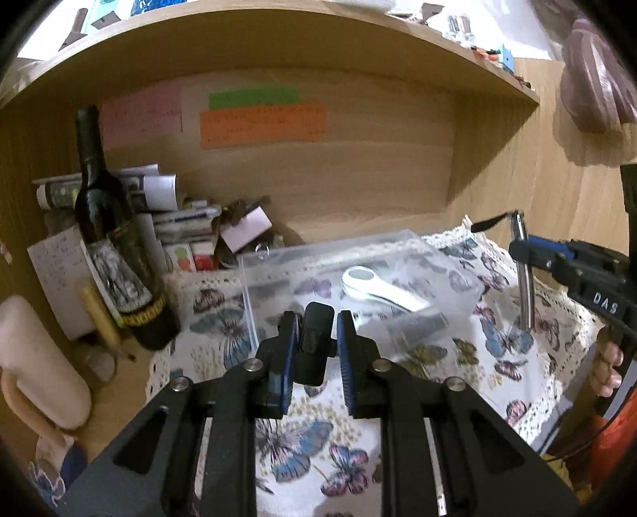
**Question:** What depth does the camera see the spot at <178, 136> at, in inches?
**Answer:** The range from the camera to the spot at <178, 136> is 11.9 inches.

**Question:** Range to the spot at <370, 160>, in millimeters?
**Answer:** The spot at <370, 160> lies at roughly 430 millimeters from the camera.

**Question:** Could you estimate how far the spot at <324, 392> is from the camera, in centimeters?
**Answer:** From where the picture was taken, the spot at <324, 392> is about 21.3 centimeters away.

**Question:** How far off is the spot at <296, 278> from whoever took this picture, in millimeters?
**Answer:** From where the picture was taken, the spot at <296, 278> is about 377 millimeters away.

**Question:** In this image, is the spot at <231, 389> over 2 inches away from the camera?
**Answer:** Yes

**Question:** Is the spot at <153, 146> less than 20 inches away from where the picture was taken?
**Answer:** Yes

